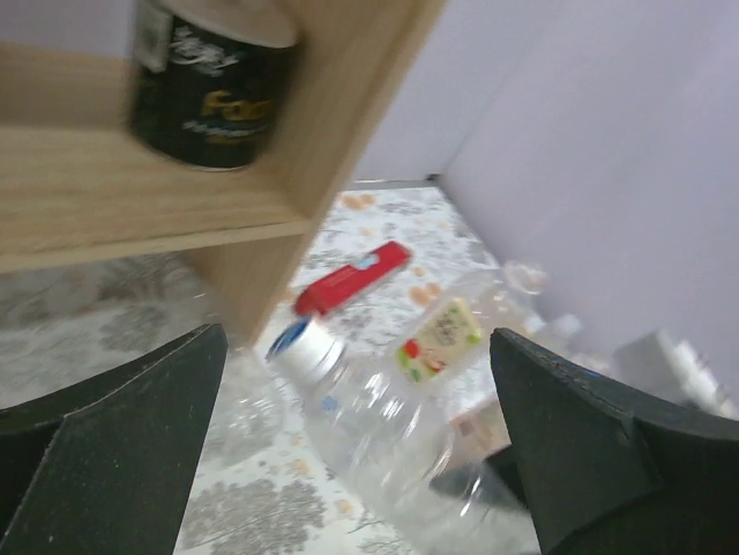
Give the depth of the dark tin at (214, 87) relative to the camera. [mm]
About 286 millimeters.
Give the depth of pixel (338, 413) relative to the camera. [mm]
About 223 millimeters.
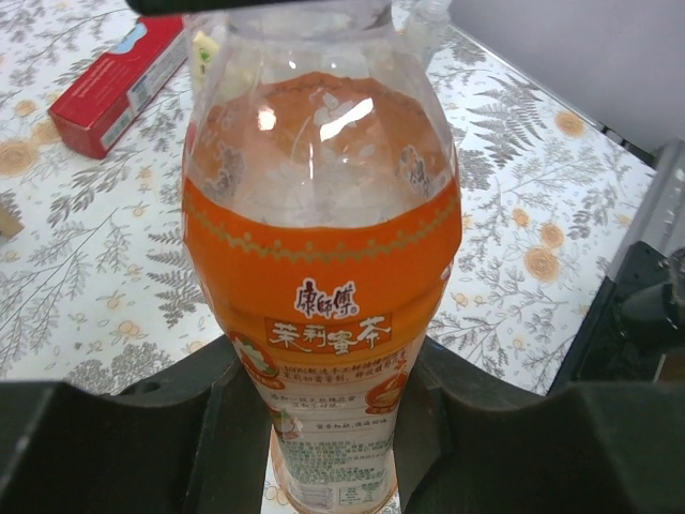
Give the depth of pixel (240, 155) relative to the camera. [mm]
About 68 millimeters.
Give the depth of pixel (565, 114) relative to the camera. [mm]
About 539 millimeters.
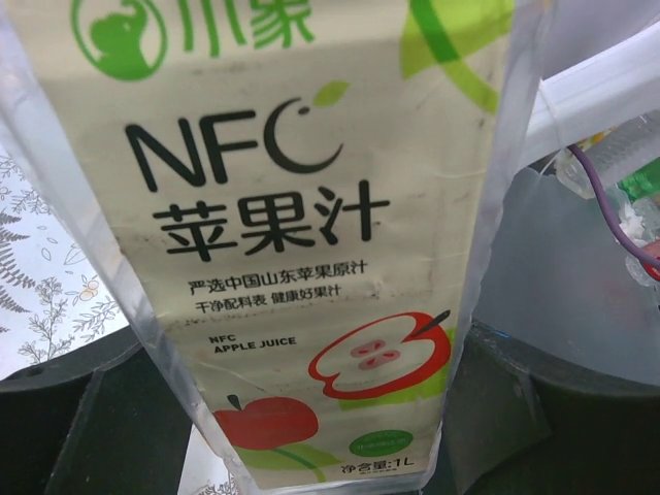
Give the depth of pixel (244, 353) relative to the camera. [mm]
About 78 millimeters.
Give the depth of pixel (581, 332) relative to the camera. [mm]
About 532 millimeters.
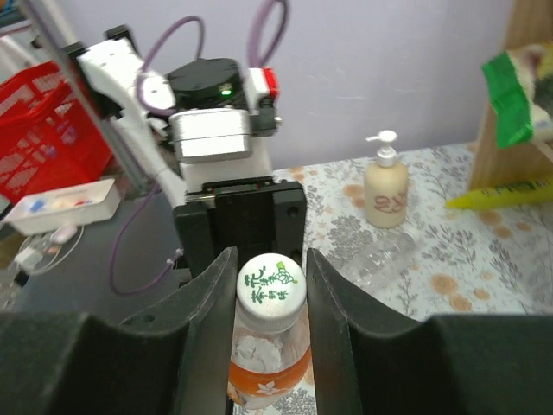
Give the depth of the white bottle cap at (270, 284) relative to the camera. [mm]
About 136 millimeters.
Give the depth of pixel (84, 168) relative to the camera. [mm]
About 883 millimeters.
